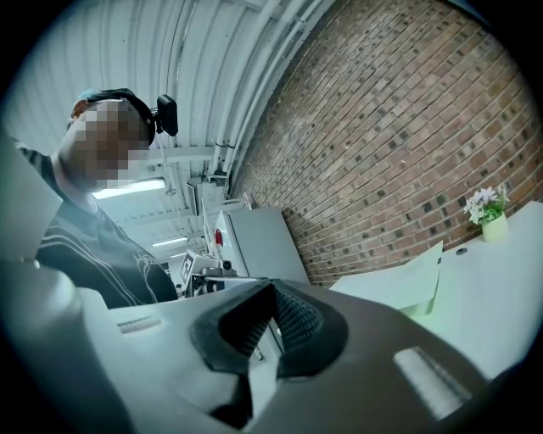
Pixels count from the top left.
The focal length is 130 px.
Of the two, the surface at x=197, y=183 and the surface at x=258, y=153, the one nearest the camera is the surface at x=258, y=153.
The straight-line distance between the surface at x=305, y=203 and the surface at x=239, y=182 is 57.4 inches.
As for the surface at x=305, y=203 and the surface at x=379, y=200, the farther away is the surface at x=305, y=203.
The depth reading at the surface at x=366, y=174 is 23.9 inches.
